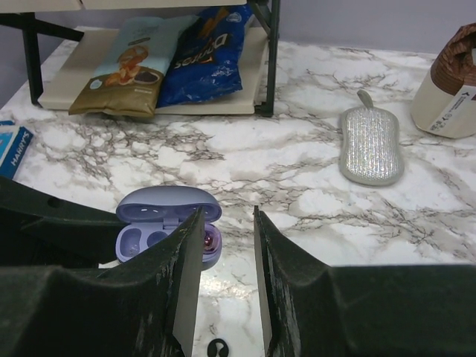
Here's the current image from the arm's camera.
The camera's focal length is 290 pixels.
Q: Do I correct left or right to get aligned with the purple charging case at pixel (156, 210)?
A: left
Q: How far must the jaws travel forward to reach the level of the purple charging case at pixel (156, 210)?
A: 1.9 cm
